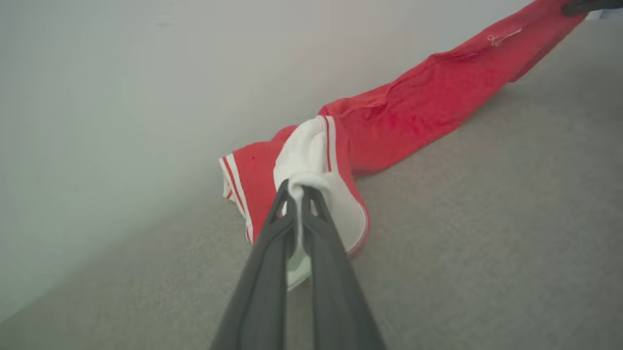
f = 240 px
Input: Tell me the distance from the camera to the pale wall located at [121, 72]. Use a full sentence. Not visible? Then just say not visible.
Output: Relative to the camera, the pale wall located at [121, 72] sits at a depth of 305 mm.
